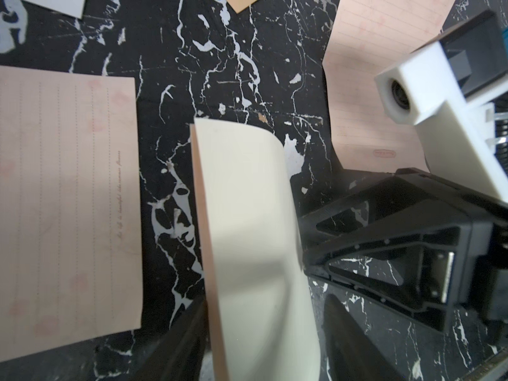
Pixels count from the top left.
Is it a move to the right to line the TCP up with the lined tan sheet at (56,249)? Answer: no
